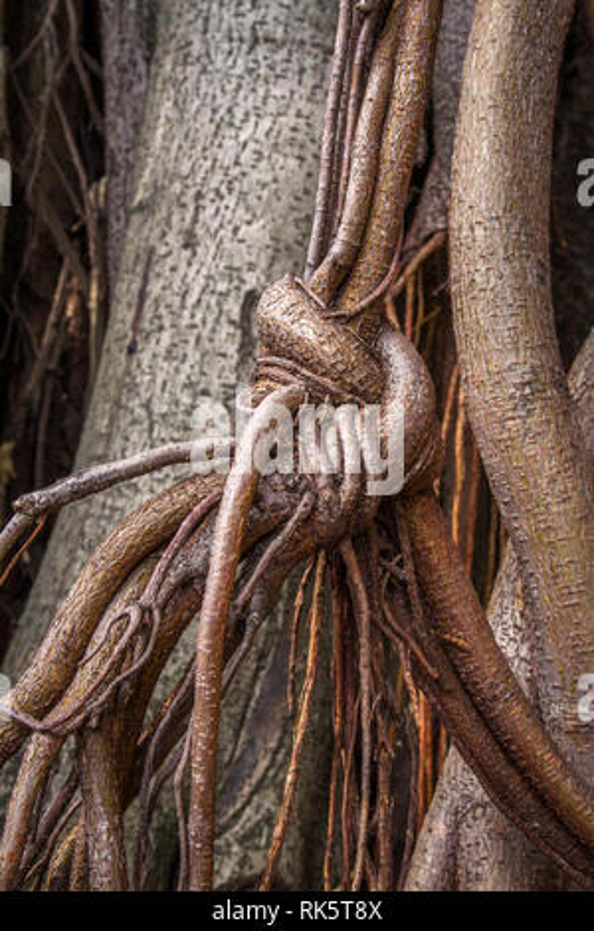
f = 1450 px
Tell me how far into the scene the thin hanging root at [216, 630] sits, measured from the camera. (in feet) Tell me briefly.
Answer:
About 4.3 ft from the camera.
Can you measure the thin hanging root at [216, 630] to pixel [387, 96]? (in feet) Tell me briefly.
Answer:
Estimated: 1.9 ft.
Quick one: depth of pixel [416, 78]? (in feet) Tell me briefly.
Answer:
Approximately 4.9 ft.
